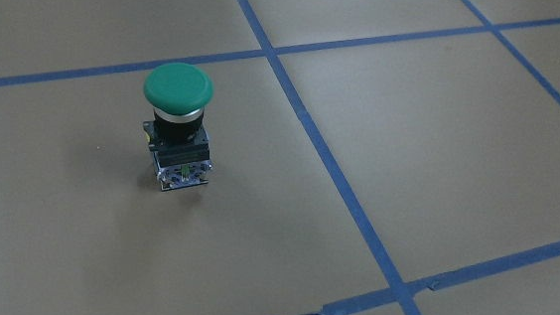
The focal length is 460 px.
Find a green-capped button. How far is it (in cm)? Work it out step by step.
Pixel: (179, 87)
Opposite edges: (144, 88), (212, 88)
Size in pixels = 212 − 144 = 68 px
Real size ≈ 3.8 cm
Depth = focal length × real size / size in pixels = 460 × 3.8 / 68 = 25.7 cm
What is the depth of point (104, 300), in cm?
26.4
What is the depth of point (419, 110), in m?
0.38
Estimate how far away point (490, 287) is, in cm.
29.4
